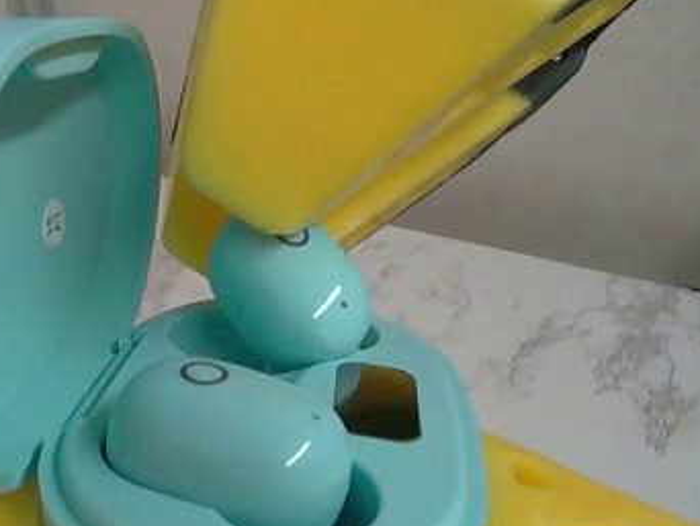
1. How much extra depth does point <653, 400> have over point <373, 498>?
48cm
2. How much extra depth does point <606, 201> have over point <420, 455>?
63cm
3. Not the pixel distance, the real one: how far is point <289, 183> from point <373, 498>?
3cm
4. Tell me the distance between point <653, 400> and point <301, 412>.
53cm
